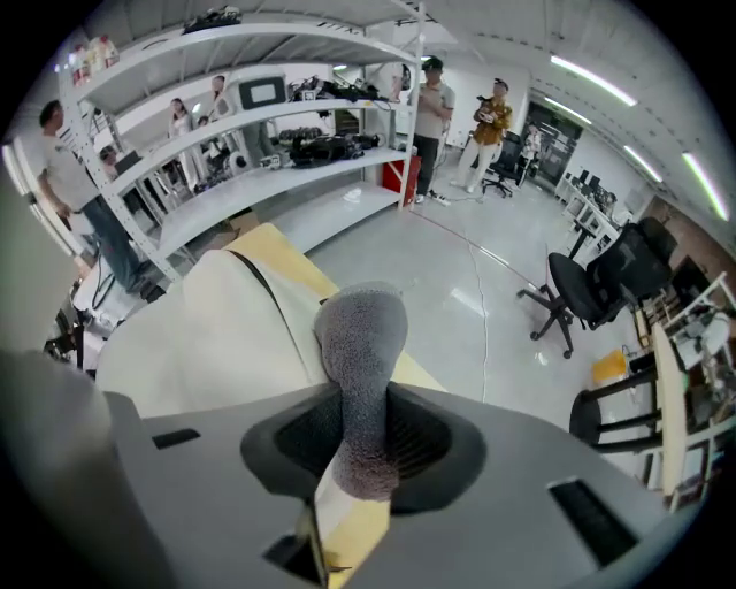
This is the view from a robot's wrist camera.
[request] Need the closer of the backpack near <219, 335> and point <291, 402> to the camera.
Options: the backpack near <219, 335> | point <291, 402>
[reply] point <291, 402>
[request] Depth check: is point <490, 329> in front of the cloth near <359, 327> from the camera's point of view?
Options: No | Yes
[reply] No
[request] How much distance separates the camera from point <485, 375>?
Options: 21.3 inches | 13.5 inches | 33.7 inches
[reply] 33.7 inches
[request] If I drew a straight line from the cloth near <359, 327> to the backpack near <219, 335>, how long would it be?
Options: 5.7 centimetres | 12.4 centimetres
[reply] 12.4 centimetres
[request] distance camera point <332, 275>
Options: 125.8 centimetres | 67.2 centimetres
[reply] 125.8 centimetres
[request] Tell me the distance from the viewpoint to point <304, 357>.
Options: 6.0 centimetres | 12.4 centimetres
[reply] 12.4 centimetres
